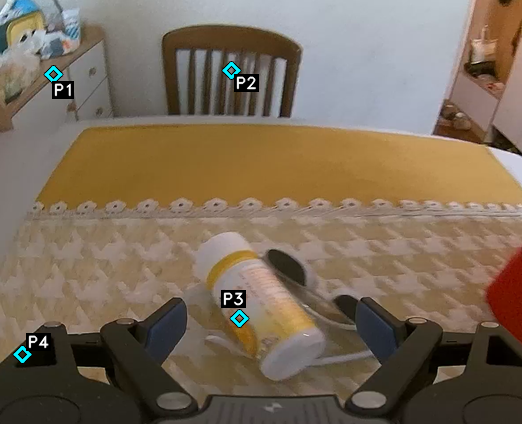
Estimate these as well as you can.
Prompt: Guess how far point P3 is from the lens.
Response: ~19.9 centimeters

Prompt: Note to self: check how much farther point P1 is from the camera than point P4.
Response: ~53.5 centimeters

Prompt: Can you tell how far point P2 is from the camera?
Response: ~101.1 centimeters

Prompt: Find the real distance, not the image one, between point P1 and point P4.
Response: ~75.9 centimeters

